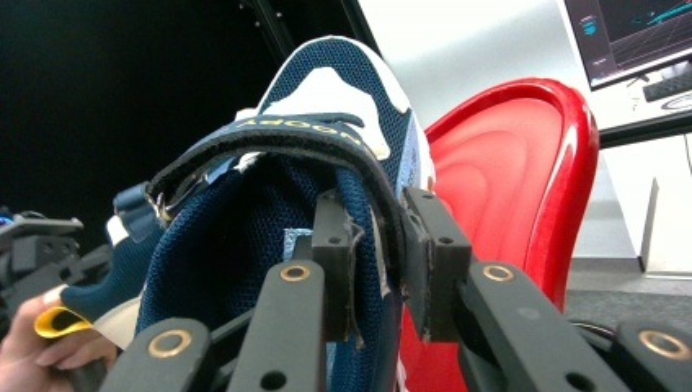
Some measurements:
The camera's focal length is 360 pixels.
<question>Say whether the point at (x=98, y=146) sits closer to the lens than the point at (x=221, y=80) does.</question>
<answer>yes</answer>
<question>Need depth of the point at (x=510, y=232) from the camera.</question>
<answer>19.1 cm</answer>
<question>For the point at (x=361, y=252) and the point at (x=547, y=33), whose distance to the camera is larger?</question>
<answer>the point at (x=547, y=33)</answer>
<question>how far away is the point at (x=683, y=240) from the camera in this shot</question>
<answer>149.8 cm</answer>
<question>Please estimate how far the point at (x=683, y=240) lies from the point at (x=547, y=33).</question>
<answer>106.9 cm</answer>
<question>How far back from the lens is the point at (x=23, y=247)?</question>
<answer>28.8 cm</answer>
